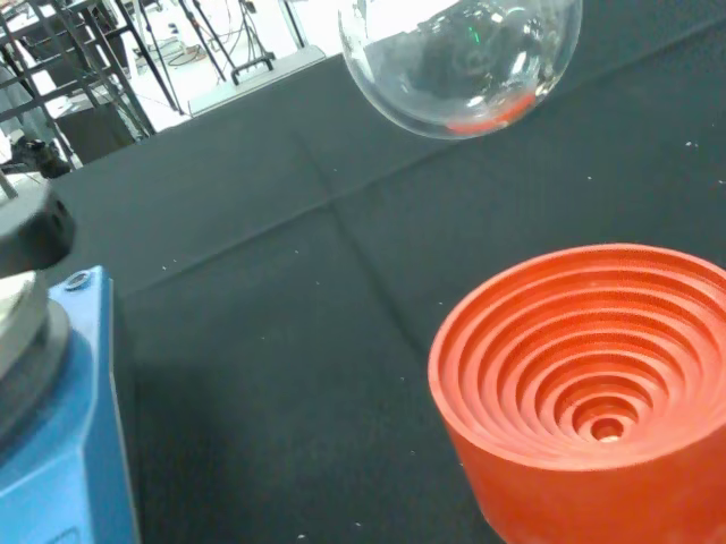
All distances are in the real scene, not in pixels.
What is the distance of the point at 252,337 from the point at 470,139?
0.211 m

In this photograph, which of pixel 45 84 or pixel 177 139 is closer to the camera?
pixel 177 139

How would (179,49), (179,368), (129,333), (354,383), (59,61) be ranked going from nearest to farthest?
(354,383) → (179,368) → (129,333) → (59,61) → (179,49)

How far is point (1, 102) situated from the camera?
115.15 inches

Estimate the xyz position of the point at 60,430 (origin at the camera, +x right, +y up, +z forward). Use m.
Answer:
(-0.106, -0.054, 0.242)

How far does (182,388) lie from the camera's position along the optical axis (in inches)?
13.60

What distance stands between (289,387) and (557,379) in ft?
0.440

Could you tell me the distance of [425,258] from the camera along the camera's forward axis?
1.205 ft

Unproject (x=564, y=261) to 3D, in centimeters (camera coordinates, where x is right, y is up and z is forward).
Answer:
(6.9, 0.4, 24.2)

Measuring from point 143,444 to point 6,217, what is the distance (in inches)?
4.82

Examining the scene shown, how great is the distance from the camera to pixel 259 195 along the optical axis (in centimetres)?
51.5

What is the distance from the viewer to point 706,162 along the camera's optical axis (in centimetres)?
35.4

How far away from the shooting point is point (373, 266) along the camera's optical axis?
1.242ft

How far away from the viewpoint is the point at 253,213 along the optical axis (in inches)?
19.36

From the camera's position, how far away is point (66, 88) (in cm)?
293.3

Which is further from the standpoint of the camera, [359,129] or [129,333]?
[359,129]

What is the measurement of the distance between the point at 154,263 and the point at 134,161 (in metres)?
0.253

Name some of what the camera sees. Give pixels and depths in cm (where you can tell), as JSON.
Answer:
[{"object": "stand", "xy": [589, 387], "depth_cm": 22.4}, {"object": "round clear bulb", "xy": [459, 64]}]
